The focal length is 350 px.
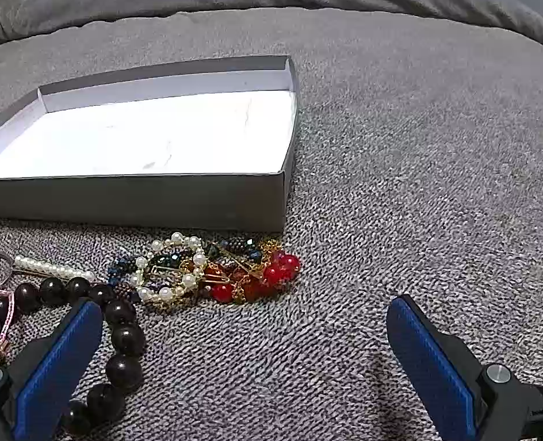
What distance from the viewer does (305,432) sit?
0.368ft

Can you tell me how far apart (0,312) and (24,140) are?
0.242m

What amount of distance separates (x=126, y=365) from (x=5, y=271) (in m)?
0.117

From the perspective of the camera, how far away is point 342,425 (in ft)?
0.372

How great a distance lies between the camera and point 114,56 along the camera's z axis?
47.0 cm

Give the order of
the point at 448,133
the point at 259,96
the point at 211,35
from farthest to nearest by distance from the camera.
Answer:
the point at 211,35 → the point at 259,96 → the point at 448,133

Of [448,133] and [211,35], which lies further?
[211,35]

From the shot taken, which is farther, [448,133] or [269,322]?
[448,133]

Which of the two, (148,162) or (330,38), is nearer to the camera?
(148,162)

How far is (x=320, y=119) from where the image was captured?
0.902 feet

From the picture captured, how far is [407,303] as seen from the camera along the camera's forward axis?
10.6 centimetres

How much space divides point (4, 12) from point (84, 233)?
1.051 meters

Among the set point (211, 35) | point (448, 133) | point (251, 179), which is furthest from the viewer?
point (211, 35)

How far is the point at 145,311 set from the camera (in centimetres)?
15.2

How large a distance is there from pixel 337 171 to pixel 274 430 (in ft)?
0.522

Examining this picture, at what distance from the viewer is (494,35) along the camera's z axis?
1.767 feet

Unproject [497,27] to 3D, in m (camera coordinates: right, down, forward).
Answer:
(0.525, -0.422, 0.590)

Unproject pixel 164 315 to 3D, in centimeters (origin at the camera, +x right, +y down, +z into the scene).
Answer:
(-4.7, 4.3, 15.0)

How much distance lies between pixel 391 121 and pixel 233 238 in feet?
0.575

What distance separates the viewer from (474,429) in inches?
2.16

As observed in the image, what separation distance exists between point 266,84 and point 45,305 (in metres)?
0.258

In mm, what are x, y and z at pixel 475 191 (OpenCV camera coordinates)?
(133, -17, 203)

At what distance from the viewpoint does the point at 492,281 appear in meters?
0.149
